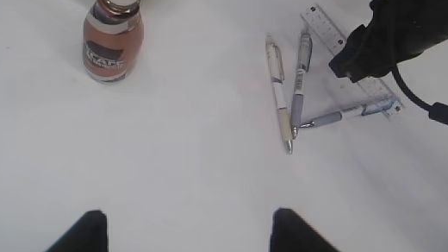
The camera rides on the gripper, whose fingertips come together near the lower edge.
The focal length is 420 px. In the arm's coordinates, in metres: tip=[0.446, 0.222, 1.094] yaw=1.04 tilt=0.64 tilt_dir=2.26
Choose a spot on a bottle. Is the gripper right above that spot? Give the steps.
Bottle: pixel (114, 26)
Where the gripper would land: (106, 231)
Error right in the image ~ -0.010 m
Error up in the image ~ 0.169 m
Image right, in the arm's axes = (cos(yaw), sin(yaw)) = (cos(1.04), sin(1.04)) = (0.506, 0.862)
Image up, in the arm's axes = (-sin(yaw), cos(yaw)) = (-0.862, 0.506)
Move = error right * image right + error up * image up = -0.010 * (0.506, 0.862) + 0.169 * (-0.862, 0.506) = (-0.151, 0.077) m
New position = tip + move = (0.446, 0.222) + (-0.151, 0.077) = (0.295, 0.299) m
Distance to move = sqrt((-0.151)**2 + 0.077**2) = 0.169 m
Lined up (within 0.02 m)? 0.169 >= 0.02, so no
